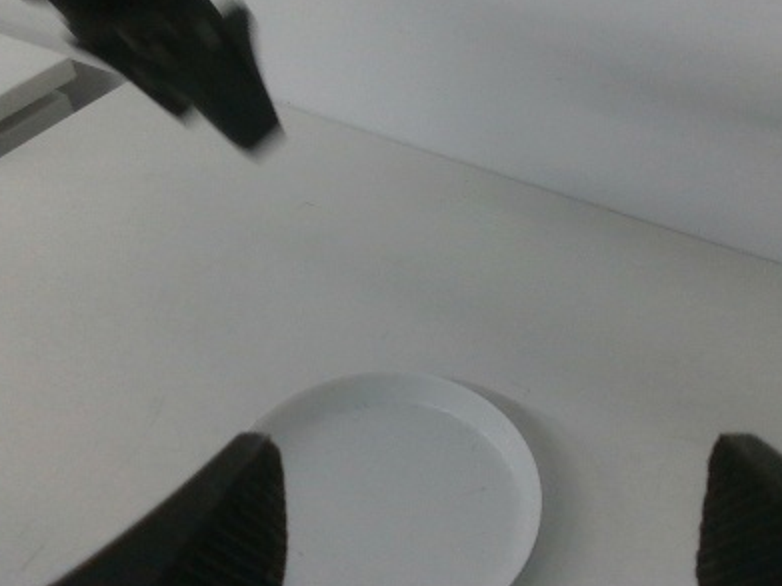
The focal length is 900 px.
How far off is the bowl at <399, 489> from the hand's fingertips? 0.429 metres
